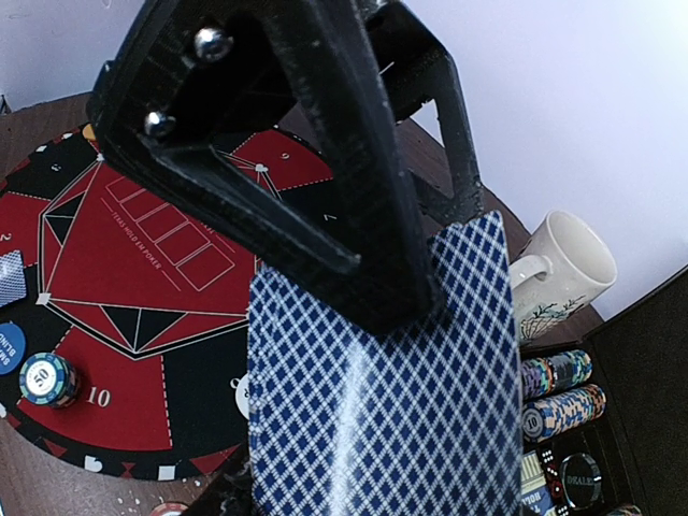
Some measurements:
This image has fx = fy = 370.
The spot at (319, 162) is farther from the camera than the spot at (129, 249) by 16.3 cm.
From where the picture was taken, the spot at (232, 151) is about 44.1 cm away.
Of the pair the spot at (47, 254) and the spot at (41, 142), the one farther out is the spot at (41, 142).
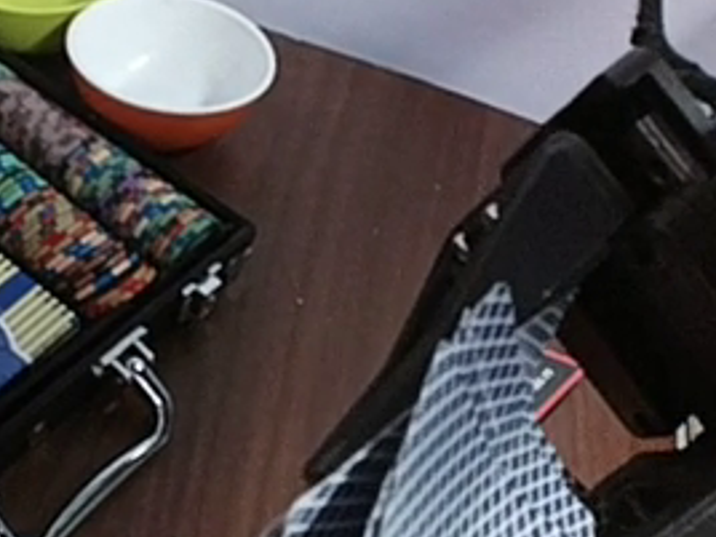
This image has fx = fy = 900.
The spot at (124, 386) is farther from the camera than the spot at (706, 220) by 23.2 cm.
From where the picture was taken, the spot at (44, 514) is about 34.2 cm away.
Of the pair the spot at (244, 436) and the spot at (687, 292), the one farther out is the spot at (244, 436).
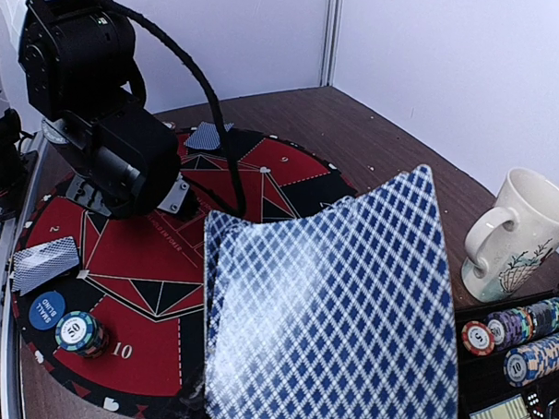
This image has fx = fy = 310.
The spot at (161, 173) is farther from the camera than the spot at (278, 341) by 14.8 cm.
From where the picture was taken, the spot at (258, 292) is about 8.1 cm away.
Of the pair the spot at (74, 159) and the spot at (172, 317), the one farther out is the spot at (172, 317).
